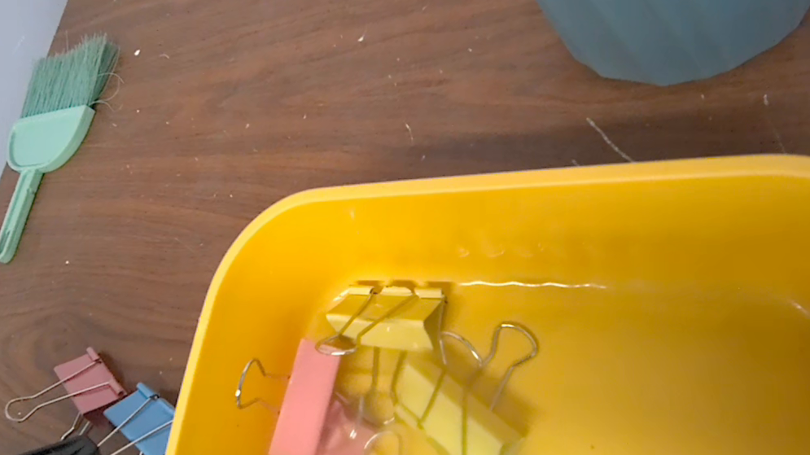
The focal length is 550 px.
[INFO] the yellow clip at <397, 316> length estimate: 5.6 centimetres
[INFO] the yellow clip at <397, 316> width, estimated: 2.8 centimetres
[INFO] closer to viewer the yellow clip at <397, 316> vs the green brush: The yellow clip
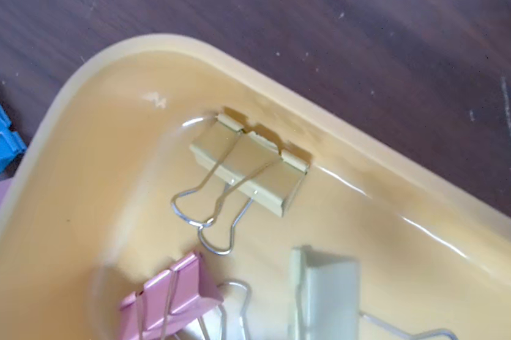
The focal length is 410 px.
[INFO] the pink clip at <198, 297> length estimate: 5.1 centimetres
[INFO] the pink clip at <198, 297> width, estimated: 2.8 centimetres
